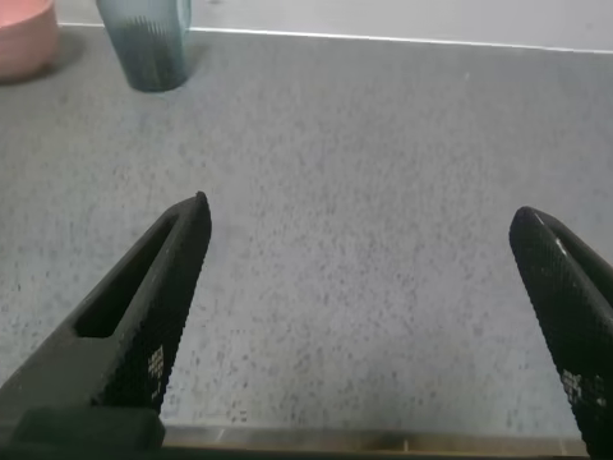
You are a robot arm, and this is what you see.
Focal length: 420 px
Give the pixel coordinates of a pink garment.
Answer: I don't see the pink garment anywhere in the frame.
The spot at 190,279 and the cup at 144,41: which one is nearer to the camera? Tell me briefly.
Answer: That would be the spot at 190,279.
